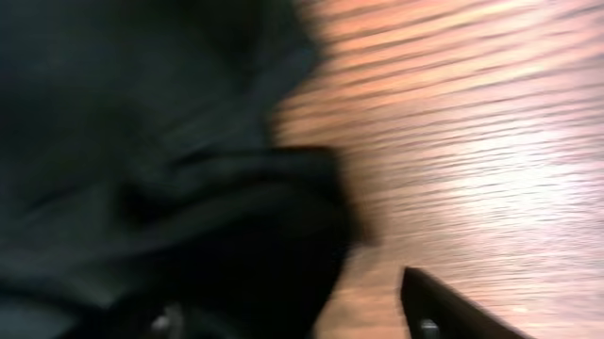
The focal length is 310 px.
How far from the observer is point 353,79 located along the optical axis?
0.262 ft

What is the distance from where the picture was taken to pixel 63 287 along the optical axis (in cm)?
12.1

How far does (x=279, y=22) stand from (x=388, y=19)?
0.085ft

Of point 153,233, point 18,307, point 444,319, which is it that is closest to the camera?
point 444,319

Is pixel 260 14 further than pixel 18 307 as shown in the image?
No

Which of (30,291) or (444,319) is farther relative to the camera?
(30,291)

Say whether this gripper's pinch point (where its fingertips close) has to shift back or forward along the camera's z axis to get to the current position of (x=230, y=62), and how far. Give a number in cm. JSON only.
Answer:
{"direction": "back", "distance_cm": 1.7}

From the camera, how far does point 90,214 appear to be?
0.340ft

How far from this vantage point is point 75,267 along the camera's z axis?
0.115 metres

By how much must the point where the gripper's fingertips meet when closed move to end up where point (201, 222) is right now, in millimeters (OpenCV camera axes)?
(-32, -17, 7)

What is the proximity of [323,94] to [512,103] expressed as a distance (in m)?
0.050

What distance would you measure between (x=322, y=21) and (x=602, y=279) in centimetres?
13.2

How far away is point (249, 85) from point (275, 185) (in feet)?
0.102

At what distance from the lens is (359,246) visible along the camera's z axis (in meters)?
0.108

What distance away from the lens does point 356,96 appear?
82mm

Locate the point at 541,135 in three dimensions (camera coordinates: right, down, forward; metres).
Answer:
(0.067, -0.009, 0.084)

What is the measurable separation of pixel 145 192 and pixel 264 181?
40mm

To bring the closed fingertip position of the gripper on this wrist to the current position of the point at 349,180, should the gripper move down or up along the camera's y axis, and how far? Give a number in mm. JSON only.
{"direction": "up", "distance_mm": 31}

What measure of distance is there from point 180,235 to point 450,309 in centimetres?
8.4

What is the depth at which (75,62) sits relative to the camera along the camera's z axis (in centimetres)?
8.0

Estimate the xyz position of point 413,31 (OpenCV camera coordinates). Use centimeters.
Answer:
(2.8, -3.3, 7.3)

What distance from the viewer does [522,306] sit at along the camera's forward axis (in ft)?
0.387

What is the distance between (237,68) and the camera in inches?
3.08

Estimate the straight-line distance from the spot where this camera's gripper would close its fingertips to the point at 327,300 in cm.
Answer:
2.9

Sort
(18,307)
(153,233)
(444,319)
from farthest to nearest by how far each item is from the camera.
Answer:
(18,307), (153,233), (444,319)

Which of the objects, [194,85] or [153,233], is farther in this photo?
[153,233]

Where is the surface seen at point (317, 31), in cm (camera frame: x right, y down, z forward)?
(0.5, -3.4, 7.5)
